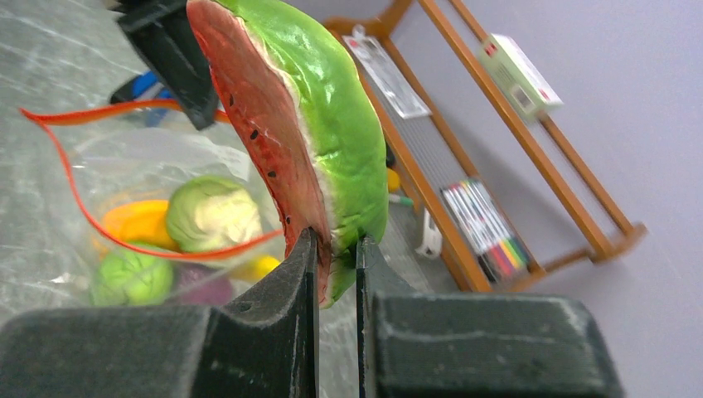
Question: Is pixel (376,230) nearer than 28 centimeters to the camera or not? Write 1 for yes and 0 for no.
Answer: 1

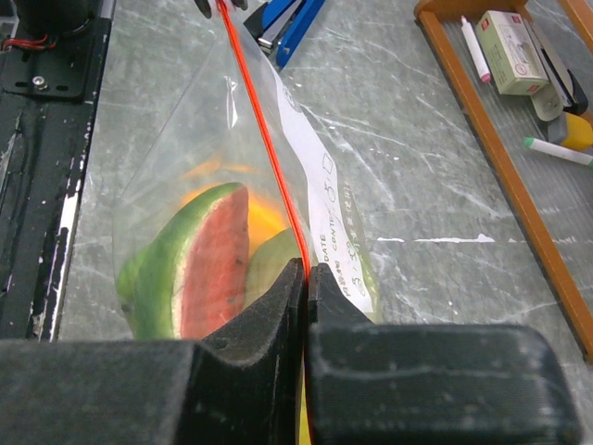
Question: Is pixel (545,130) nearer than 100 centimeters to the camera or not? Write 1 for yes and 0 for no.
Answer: 1

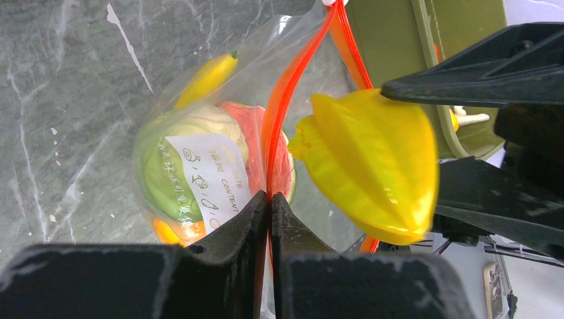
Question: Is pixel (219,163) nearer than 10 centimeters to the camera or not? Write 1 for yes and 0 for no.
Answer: 0

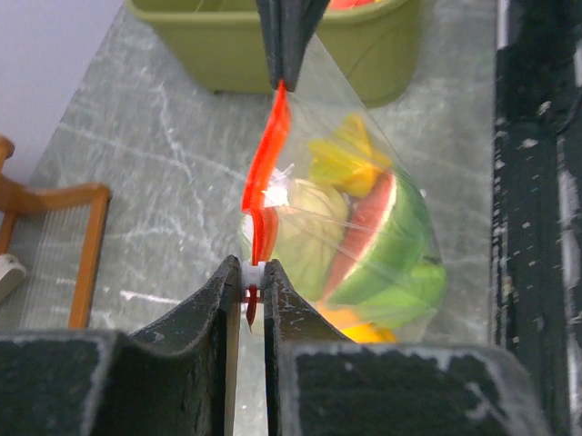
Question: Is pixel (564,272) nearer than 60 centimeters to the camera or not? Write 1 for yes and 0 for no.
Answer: 1

